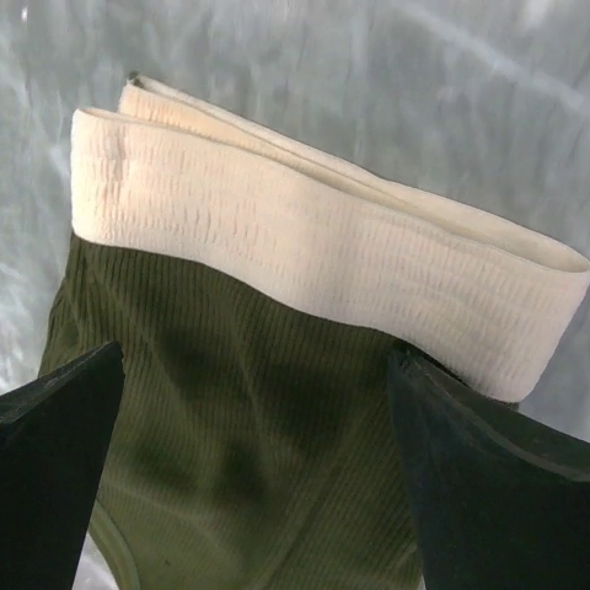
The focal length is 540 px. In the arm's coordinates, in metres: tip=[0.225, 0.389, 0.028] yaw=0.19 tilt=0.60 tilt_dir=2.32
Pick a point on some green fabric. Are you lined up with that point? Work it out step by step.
Green fabric: at (252, 494)
Spot straight below the gripper: (257, 352)
Error right in the picture ≈ -0.001 m
Error up in the picture ≈ -0.050 m
Picture right, in the arm's axes = (cos(yaw), sin(yaw)) = (cos(0.19), sin(0.19)) = (0.982, 0.189)
Picture up, in the arm's axes = (-sin(yaw), cos(yaw)) = (-0.189, 0.982)
Move = error right × picture right + error up × picture up = -0.001 × (0.982, 0.189) + (-0.050) × (-0.189, 0.982) = (0.008, -0.049) m
Target = tip + move = (0.225, 0.389) + (0.008, -0.049) = (0.233, 0.340) m
Distance to move = √(0.008² + (-0.049)²) = 0.050 m
Lined up (within 0.02 m)? 0.050 ≥ 0.02, so no
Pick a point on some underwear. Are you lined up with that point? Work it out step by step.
Underwear: at (263, 263)
Spot straight below the gripper: (257, 352)
Error right in the picture ≈ 0.002 m
Error up in the picture ≈ 0.027 m
Picture right, in the arm's axes = (cos(yaw), sin(yaw)) = (cos(0.19), sin(0.19)) = (0.982, 0.189)
Picture up, in the arm's axes = (-sin(yaw), cos(yaw)) = (-0.189, 0.982)
Move = error right × picture right + error up × picture up = 0.002 × (0.982, 0.189) + 0.027 × (-0.189, 0.982) = (-0.003, 0.027) m
Target = tip + move = (0.225, 0.389) + (-0.003, 0.027) = (0.222, 0.416) m
Distance to move = √((-0.003)² + 0.027²) = 0.027 m
Lined up (within 0.02 m)? 0.027 ≥ 0.02, so no
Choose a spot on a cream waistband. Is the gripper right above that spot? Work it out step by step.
Cream waistband: at (386, 258)
Spot straight below the gripper: (257, 352)
Error right in the picture ≈ 0.035 m
Error up in the picture ≈ 0.032 m
Picture right, in the arm's axes = (cos(yaw), sin(yaw)) = (cos(0.19), sin(0.19)) = (0.982, 0.189)
Picture up, in the arm's axes = (-sin(yaw), cos(yaw)) = (-0.189, 0.982)
Move = error right × picture right + error up × picture up = 0.035 × (0.982, 0.189) + 0.032 × (-0.189, 0.982) = (0.028, 0.038) m
Target = tip + move = (0.225, 0.389) + (0.028, 0.038) = (0.253, 0.427) m
Distance to move = √(0.028² + 0.038²) = 0.047 m
Lined up (within 0.02 m)? 0.047 ≥ 0.02, so no
